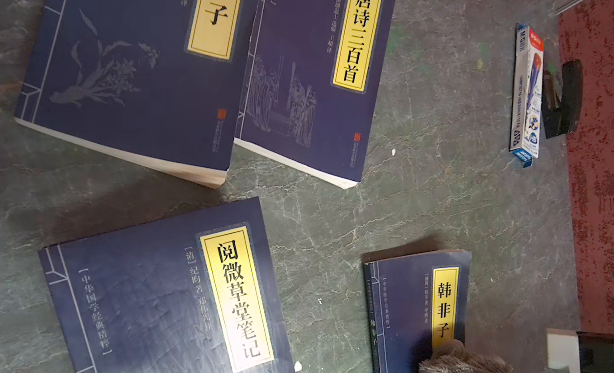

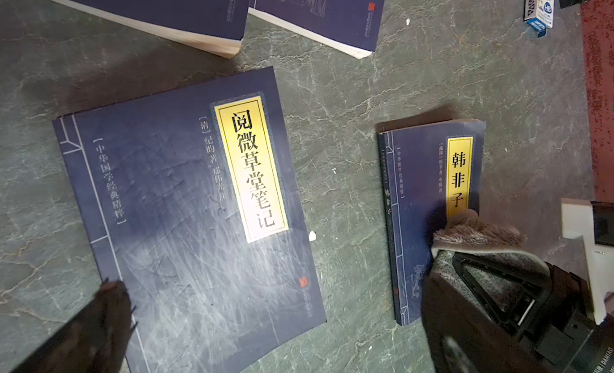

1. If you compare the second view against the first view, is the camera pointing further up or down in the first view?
up
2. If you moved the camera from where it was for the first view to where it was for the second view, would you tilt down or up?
down
